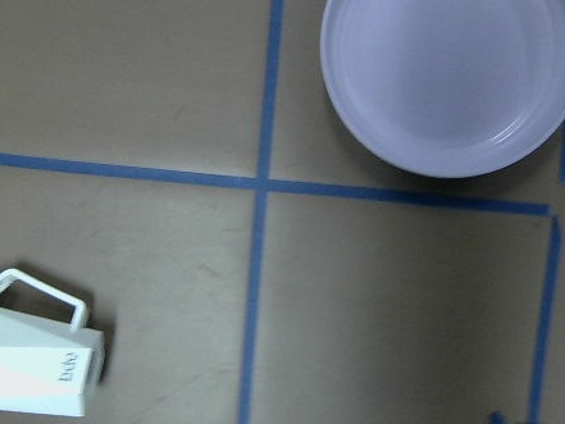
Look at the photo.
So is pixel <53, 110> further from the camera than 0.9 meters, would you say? no
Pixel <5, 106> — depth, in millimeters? 476 millimeters
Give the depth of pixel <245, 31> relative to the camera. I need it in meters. 0.467 meters
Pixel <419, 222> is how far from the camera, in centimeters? 48.0 centimeters
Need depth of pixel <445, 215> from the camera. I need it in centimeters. 47.9 centimeters
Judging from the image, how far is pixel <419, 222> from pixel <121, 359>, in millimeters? 272 millimeters
